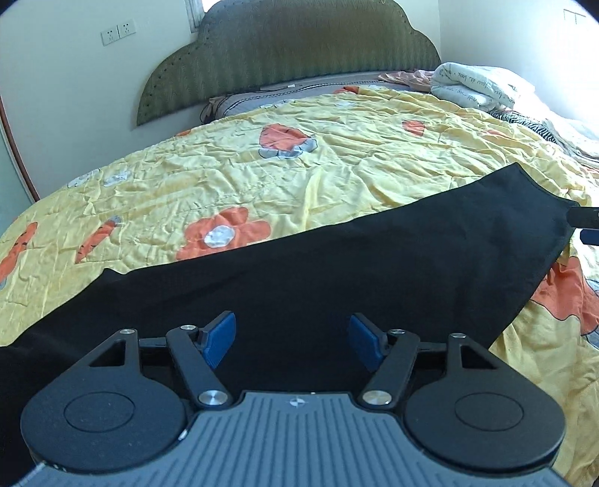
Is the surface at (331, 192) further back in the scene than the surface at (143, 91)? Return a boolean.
False
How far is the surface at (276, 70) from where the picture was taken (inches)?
Around 50.0 inches
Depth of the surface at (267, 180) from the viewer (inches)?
Around 14.3 inches
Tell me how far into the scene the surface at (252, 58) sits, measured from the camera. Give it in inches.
Around 46.2 inches
